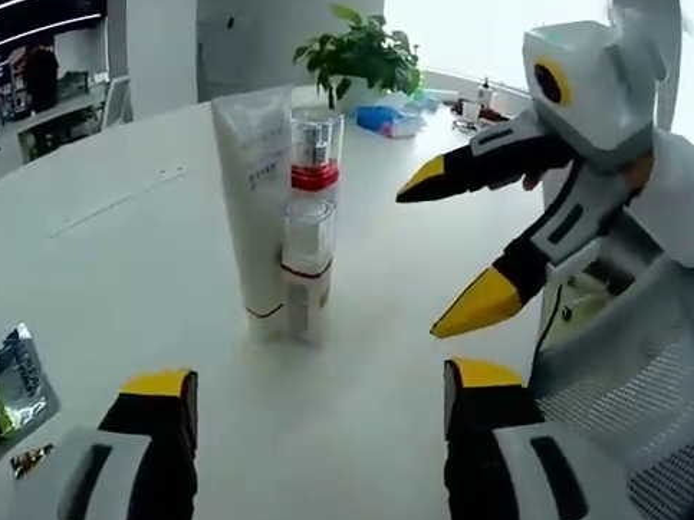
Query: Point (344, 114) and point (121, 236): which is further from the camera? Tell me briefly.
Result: Point (344, 114) is further.
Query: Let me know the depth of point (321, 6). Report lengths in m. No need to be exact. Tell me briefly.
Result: Looks like 2.0 m.
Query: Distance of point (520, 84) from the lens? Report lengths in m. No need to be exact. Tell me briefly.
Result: Its depth is about 1.7 m.
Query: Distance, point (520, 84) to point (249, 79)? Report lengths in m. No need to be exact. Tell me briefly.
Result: About 2.6 m apart.
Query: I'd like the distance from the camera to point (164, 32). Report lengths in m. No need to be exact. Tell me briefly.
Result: Approximately 1.8 m.
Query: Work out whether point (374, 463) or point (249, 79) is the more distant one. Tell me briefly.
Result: Point (249, 79) is further.
